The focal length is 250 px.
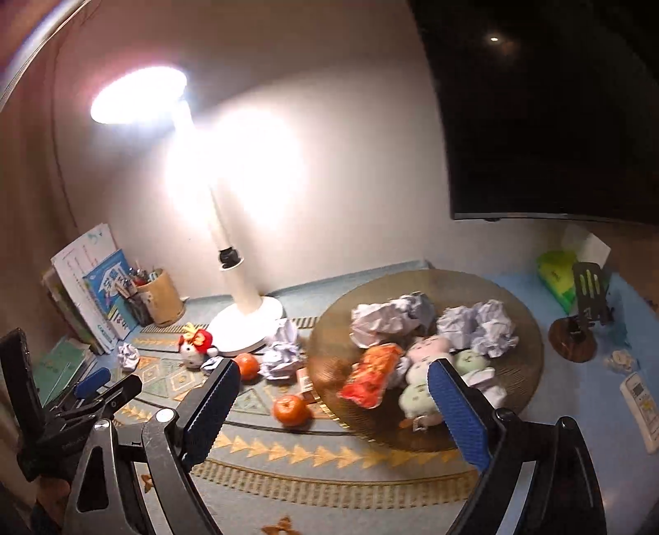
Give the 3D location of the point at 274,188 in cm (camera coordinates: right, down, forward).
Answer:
(-10.3, -18.2, 41.3)

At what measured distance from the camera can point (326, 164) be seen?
0.381 m

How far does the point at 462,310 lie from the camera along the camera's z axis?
0.983ft

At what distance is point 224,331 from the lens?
43.8 centimetres

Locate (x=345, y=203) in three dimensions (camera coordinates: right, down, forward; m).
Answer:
(0.022, -0.150, 0.413)

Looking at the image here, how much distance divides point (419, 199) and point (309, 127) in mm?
218

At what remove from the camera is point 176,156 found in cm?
38.8

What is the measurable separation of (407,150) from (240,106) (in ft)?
0.965

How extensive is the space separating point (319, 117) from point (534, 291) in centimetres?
48.8

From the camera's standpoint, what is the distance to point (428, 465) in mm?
198

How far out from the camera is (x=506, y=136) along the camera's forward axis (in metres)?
0.213

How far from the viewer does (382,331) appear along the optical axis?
1.004 feet

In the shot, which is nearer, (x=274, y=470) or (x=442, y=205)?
(x=274, y=470)

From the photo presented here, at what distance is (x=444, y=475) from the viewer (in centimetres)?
18.4

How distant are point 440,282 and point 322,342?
19.1 cm

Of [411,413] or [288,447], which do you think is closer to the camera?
[411,413]

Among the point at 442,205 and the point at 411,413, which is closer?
the point at 411,413

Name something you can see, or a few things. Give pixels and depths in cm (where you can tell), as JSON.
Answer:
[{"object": "stand", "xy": [577, 333]}, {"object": "orange snack packet", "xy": [372, 375], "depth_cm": 25.0}, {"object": "green packet", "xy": [555, 271]}, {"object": "round brown basket", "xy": [330, 329], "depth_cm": 32.8}, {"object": "remote", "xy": [640, 403]}, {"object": "dark monitor", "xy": [555, 106]}]
